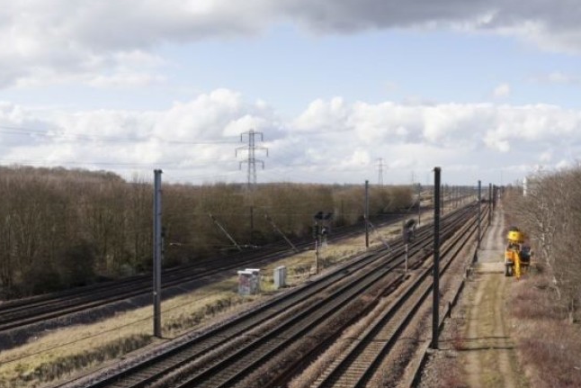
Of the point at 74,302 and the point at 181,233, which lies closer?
the point at 74,302

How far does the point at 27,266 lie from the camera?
3907 cm

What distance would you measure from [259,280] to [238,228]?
27.7 m

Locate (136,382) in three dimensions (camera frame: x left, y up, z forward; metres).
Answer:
(4.34, -5.29, 17.68)

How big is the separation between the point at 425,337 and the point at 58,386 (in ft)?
44.5

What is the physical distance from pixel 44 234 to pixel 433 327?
27771 mm

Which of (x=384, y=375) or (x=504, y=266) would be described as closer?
(x=384, y=375)

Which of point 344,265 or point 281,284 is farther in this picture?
point 344,265

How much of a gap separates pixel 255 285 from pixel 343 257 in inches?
770

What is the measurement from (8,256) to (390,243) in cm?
3928

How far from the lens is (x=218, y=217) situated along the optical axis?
5892 cm

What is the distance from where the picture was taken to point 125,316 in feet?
99.6

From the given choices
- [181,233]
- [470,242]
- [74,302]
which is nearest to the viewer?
[74,302]

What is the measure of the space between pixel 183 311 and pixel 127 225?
19471mm

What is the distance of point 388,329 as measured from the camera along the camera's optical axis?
83.1ft

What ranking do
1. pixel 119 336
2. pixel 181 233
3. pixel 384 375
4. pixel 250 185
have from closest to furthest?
pixel 384 375
pixel 119 336
pixel 181 233
pixel 250 185

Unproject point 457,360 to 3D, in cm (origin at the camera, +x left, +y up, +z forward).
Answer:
(-552, -550, 2087)

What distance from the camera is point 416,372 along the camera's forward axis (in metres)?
18.9

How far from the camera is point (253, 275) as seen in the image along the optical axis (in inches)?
1372

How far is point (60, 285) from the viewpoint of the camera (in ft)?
133

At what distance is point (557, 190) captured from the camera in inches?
1286

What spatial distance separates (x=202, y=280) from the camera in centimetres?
4183

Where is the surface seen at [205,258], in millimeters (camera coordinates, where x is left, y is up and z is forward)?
(7428, -5664, 55102)
